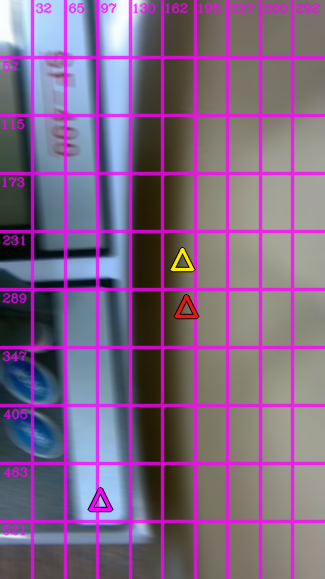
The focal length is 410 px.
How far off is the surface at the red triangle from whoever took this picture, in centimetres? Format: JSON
{"answer_cm": 10.0}

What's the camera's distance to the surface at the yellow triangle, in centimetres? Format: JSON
{"answer_cm": 9.9}

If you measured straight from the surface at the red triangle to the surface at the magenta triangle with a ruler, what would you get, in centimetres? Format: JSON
{"answer_cm": 5.7}

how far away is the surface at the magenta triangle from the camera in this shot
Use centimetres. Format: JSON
{"answer_cm": 10.4}

